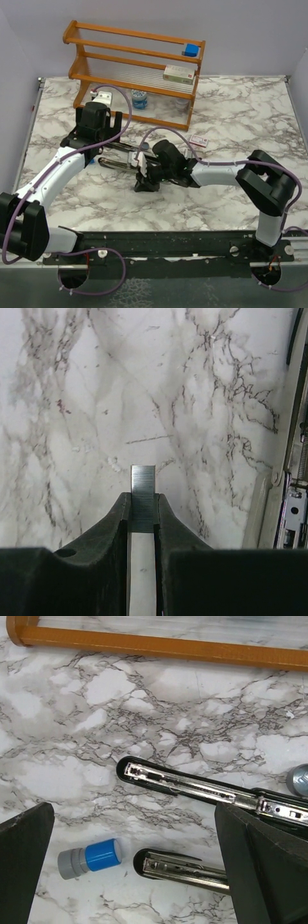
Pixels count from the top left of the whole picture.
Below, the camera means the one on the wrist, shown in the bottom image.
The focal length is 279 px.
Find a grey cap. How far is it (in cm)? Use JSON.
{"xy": [305, 780], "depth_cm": 26.7}
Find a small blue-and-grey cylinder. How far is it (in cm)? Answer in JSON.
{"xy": [89, 858], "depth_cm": 27.6}
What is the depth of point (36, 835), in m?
0.124
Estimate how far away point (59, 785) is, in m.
0.317
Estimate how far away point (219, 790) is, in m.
0.267
